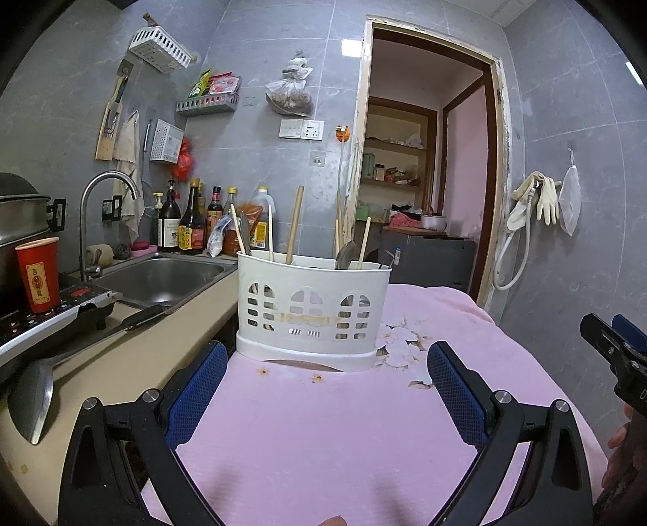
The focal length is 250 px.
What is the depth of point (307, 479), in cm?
13.9
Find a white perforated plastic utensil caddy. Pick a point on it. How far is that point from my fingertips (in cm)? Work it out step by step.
Where the fingertips would meet: pixel (324, 337), depth ≈ 13.1 cm
White perforated plastic utensil caddy: pixel (297, 311), depth ≈ 27.5 cm
Ahead = object depth - fingertip depth = 27.5 - 13.1 = 14.4 cm
Right of the fingertips ≈ -3.0 cm
Down from the fingertips ≈ 0.8 cm
Total distance = √(ahead² + right² + down²) = √(14.4² + (-3.0)² + 0.8²) = 14.7 cm
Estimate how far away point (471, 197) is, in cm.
143.9
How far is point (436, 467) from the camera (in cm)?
14.8
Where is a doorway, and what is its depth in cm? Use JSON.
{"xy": [407, 121], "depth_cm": 203.1}
